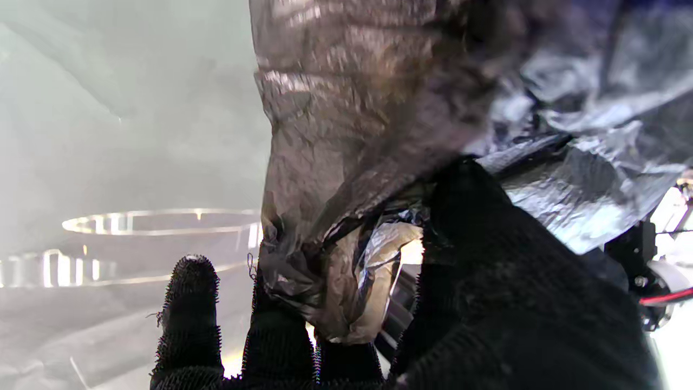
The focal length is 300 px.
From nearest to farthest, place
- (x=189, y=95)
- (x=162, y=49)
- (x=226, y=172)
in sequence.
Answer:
(x=162, y=49) < (x=189, y=95) < (x=226, y=172)

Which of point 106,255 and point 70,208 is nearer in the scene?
point 70,208

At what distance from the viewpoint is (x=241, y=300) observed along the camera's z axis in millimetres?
657

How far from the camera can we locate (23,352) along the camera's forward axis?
412mm

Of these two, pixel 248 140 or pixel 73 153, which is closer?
pixel 73 153

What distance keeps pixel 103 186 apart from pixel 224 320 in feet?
1.18

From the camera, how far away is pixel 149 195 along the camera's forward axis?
1.588ft

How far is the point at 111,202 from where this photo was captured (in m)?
0.45

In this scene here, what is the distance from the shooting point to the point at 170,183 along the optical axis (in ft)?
1.64

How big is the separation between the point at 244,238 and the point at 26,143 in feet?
1.18

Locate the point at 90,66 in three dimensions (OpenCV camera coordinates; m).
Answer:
(-0.324, -0.172, 0.380)

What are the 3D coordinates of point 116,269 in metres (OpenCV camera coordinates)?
(-0.361, 0.114, 0.475)

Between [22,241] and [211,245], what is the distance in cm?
25.9

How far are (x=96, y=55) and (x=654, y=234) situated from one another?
67.9 centimetres

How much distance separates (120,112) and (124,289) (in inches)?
11.24

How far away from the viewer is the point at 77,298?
44.7 cm

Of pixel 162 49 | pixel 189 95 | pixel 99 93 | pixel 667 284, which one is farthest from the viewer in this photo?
pixel 189 95

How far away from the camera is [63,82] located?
1.196 ft

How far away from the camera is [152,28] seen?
0.42 metres

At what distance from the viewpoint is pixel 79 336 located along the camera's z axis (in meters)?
0.46

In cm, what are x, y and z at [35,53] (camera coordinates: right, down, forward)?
(-35.3, -16.9, 33.5)

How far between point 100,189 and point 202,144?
0.535ft

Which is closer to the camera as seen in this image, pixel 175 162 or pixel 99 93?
pixel 99 93
